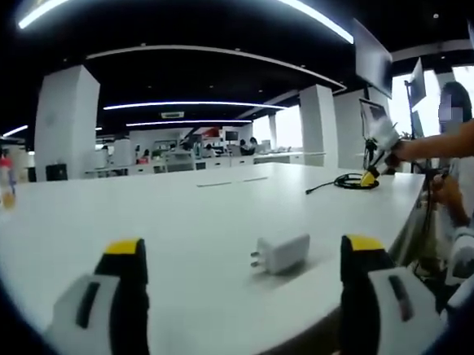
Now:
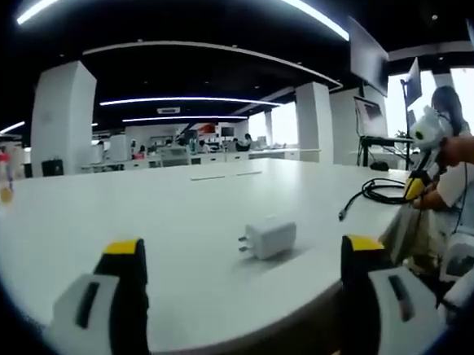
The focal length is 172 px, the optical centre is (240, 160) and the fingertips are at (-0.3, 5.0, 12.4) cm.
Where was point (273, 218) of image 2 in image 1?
[285, 231]
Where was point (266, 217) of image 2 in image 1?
[278, 230]
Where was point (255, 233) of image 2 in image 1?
[268, 247]
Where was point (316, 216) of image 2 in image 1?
[327, 225]
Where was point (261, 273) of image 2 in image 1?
[272, 288]
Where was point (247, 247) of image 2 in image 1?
[260, 262]
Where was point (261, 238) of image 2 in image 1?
[274, 252]
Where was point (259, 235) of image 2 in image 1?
[272, 250]
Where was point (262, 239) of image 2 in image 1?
[275, 254]
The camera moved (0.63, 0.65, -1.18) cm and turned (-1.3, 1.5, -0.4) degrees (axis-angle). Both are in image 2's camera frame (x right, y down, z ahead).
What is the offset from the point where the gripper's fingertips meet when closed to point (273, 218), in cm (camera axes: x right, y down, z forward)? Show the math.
In image 1: (285, 231)
Lens distortion: small
Without the rotation = (285, 231) rotated by (1.3, -1.5, 0.4) degrees = (279, 226)
Disparity in y = 226 - 218 = 8 px, too small to triangulate
Depth ≈ 18.0 cm
Right of the camera ≈ 3.6 cm
Down from the camera ≈ 6.5 cm
Offset = (right, down, depth) - fingertips = (3.6, 6.5, 18.0) - (-0.3, 5.0, 12.4) = (3.9, 1.5, 5.6) cm
Is that point where the fingertips would close? no
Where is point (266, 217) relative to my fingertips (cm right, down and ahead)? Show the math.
In image 1: (278, 230)
Lens distortion: small
Without the rotation = (278, 230) rotated by (1.3, -1.5, 0.4) degrees = (273, 225)
Disparity in y = 225 - 217 = 8 px, too small to triangulate
Depth ≈ 18.3 cm
Right of the camera ≈ 2.8 cm
Down from the camera ≈ 6.5 cm
Offset = (right, down, depth) - fingertips = (2.8, 6.5, 18.3) - (-0.3, 5.0, 12.4) = (3.1, 1.5, 5.9) cm
Is that point where the fingertips would close? no
